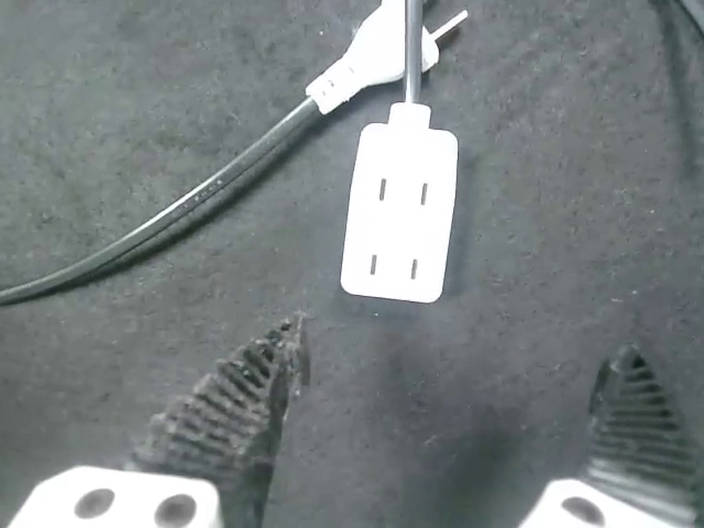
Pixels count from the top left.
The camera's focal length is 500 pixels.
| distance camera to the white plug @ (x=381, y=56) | 15.2cm |
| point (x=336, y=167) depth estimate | 16.4cm |
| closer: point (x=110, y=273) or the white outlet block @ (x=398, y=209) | the white outlet block @ (x=398, y=209) |
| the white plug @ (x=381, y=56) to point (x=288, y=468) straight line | 13.9cm |
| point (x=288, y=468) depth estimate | 17.3cm |
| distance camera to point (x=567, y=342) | 16.6cm |
